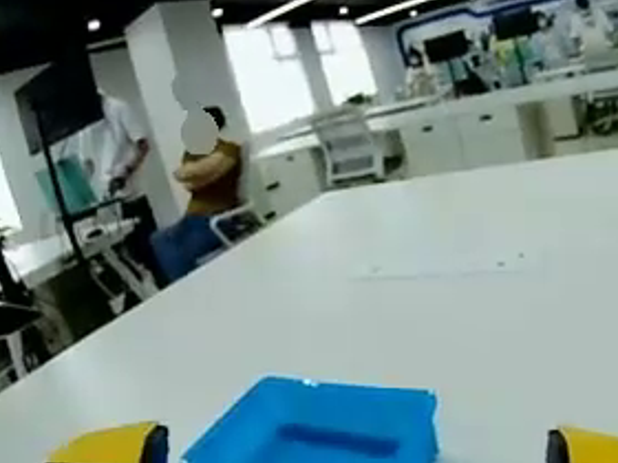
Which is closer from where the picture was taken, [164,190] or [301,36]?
[164,190]

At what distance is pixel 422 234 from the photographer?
787 mm

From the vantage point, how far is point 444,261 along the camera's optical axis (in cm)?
65.1

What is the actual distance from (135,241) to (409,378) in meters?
2.297

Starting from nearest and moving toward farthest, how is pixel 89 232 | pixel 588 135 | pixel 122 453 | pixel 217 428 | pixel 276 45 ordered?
1. pixel 122 453
2. pixel 217 428
3. pixel 89 232
4. pixel 588 135
5. pixel 276 45

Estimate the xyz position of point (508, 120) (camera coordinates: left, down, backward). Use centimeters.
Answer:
(-109.1, -60.8, -234.1)

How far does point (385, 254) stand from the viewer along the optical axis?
75.5 centimetres

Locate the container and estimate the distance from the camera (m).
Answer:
(314, 461), 0.345 m

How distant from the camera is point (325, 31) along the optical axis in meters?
5.239

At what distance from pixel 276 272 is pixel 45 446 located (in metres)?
0.497

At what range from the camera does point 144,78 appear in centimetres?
382.4

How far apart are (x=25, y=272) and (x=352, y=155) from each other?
208.8 cm

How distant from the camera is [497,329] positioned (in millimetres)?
442

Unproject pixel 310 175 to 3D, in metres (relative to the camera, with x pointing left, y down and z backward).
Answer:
(-0.006, -0.401, -3.332)

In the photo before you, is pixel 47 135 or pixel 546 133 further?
pixel 546 133

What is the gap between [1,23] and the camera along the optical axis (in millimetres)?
2997

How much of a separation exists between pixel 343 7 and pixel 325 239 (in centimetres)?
504.1

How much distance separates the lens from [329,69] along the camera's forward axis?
5.262 metres
